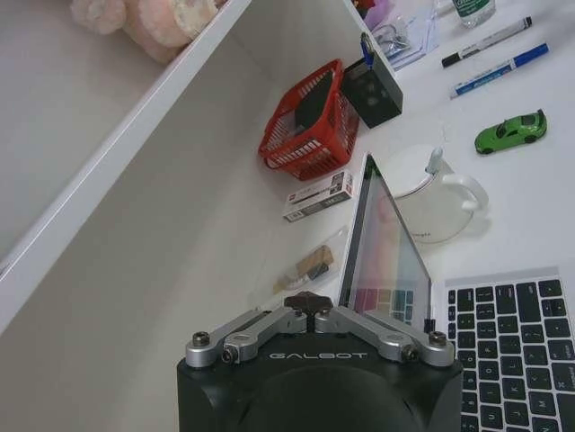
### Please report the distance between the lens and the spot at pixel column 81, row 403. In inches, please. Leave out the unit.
16.2

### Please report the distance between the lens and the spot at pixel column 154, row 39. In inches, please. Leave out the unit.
18.5

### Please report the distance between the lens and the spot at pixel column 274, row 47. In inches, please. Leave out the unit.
30.6

